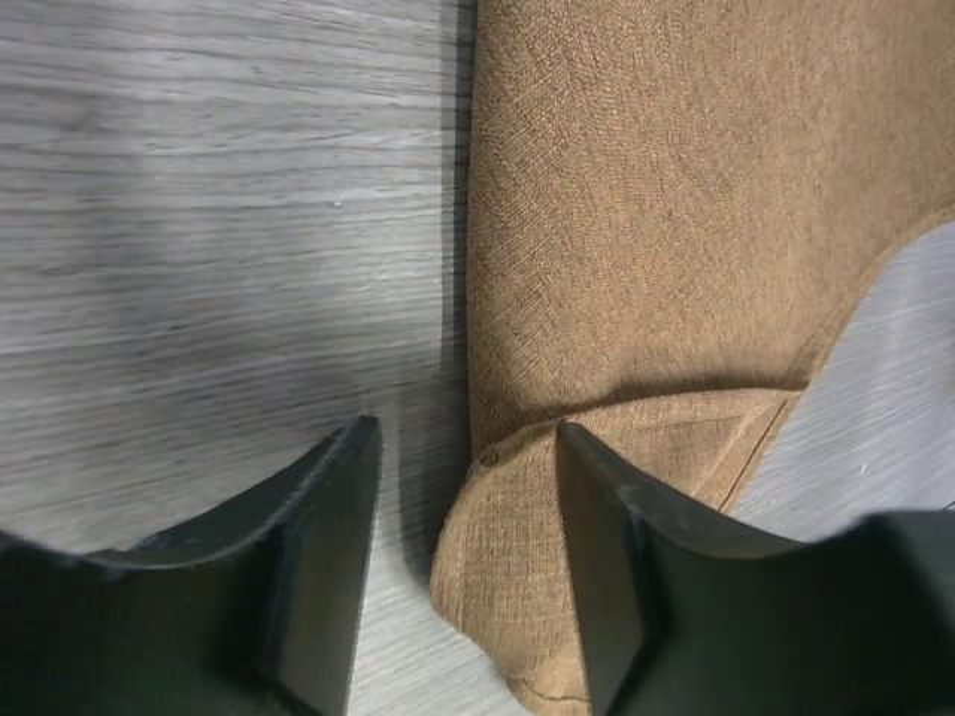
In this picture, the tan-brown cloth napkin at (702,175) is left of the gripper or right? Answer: I'd say right.
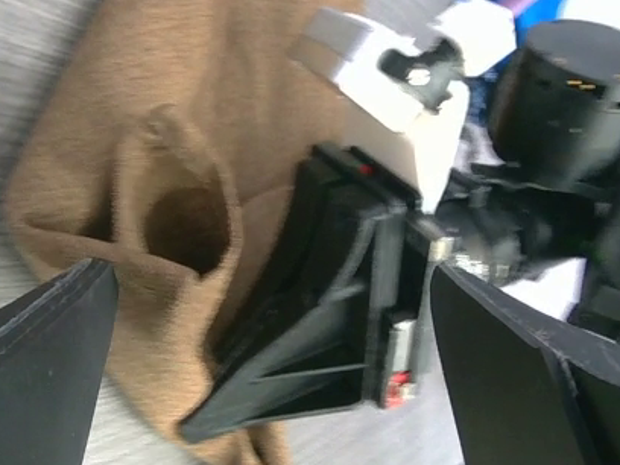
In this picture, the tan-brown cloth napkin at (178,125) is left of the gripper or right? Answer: I'd say left.
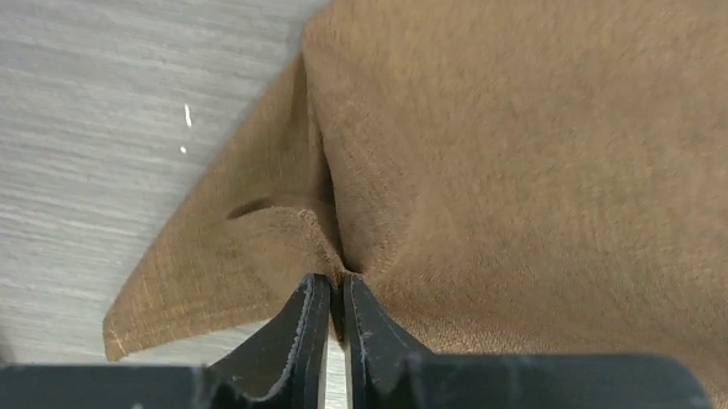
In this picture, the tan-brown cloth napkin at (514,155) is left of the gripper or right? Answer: I'd say right.
